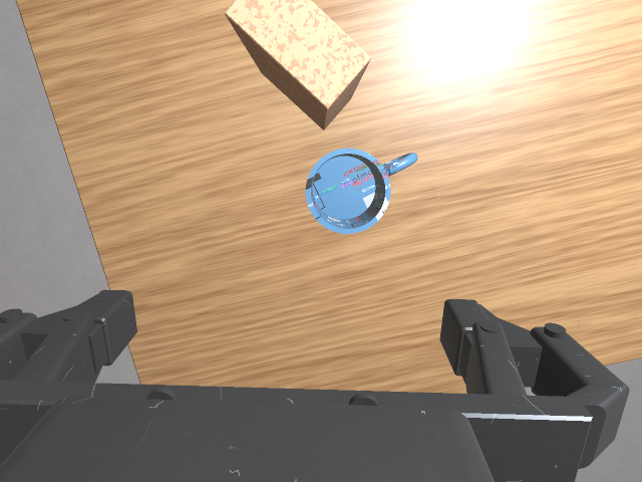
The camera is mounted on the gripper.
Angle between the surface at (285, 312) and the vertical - 90 degrees
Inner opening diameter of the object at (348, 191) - 70 mm
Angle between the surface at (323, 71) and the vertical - 90 degrees
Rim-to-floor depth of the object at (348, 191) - 65 mm
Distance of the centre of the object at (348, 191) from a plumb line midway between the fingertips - 40 mm
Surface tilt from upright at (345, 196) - 90 degrees
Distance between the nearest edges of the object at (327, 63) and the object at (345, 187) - 25 mm
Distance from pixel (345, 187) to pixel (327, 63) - 199 mm
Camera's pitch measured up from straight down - 10 degrees
